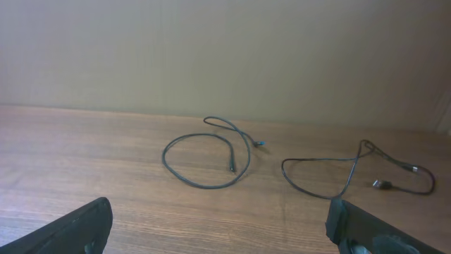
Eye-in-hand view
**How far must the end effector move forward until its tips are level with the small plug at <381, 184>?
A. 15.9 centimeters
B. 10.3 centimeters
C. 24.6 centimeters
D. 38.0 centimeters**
C

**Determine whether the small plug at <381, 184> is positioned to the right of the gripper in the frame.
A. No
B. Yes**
B

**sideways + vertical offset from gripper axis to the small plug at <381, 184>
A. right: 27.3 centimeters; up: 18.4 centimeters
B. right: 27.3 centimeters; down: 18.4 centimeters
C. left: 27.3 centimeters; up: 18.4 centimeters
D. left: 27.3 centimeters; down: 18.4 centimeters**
B

